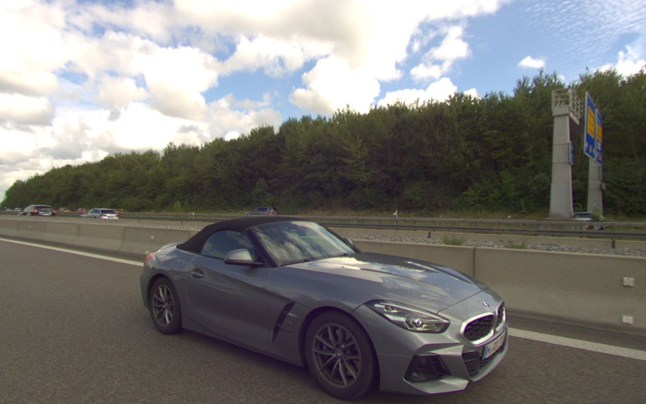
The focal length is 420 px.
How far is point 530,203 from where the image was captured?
4356 centimetres

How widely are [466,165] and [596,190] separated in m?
18.2

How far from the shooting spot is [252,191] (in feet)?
244

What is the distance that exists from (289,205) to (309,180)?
514cm

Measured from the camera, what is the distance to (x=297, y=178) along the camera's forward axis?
64811 mm

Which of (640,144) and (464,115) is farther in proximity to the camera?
(464,115)

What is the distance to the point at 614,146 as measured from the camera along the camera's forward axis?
44.6 m

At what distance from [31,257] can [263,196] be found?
191 ft

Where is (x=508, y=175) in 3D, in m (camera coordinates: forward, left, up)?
(45.40, -19.68, 2.74)

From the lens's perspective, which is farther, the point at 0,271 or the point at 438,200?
the point at 438,200

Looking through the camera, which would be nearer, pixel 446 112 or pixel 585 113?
pixel 585 113

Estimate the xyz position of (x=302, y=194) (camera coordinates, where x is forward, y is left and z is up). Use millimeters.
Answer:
(64631, 3258, 1096)

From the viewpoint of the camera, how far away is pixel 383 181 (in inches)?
2205

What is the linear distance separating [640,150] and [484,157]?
1449 cm

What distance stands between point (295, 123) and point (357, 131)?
24.7m

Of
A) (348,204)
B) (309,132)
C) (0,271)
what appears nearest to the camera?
(0,271)

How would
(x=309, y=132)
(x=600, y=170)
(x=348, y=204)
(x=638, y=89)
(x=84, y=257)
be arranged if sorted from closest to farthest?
(x=84, y=257)
(x=600, y=170)
(x=638, y=89)
(x=348, y=204)
(x=309, y=132)

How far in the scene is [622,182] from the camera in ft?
128

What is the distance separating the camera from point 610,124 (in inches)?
1780

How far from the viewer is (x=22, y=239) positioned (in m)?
17.7

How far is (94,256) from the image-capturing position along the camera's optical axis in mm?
11445

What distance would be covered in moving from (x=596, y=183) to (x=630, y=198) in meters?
3.03

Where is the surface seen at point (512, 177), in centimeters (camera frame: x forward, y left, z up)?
(4570, -2020, 261)
